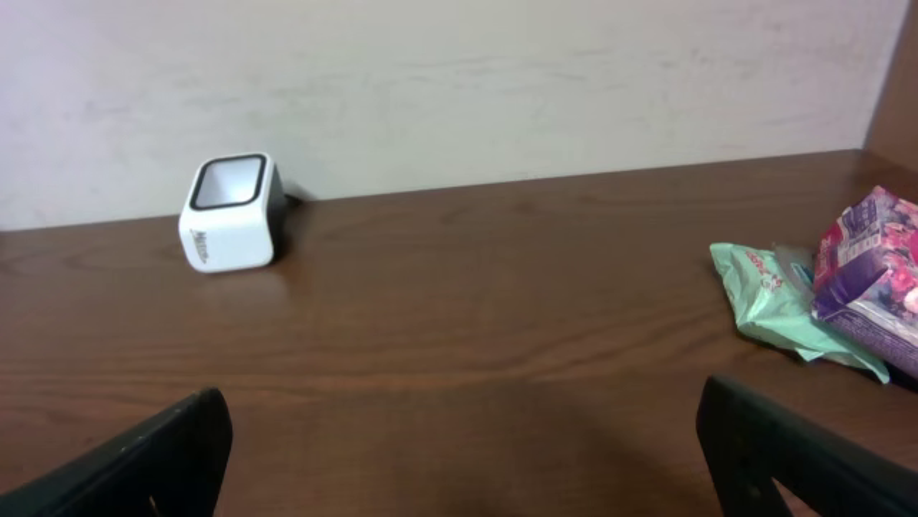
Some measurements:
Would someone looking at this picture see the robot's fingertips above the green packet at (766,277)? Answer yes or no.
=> No
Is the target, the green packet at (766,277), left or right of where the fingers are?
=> Right
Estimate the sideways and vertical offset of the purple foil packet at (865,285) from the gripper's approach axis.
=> 0.244 metres right and 0.058 metres down
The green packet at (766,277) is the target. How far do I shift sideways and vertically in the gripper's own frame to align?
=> 0.228 metres right and 0.085 metres down
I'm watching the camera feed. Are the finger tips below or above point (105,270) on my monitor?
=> Below
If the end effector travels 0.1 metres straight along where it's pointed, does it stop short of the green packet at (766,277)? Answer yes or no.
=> Yes
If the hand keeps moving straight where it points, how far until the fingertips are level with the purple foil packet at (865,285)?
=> 0.173 metres
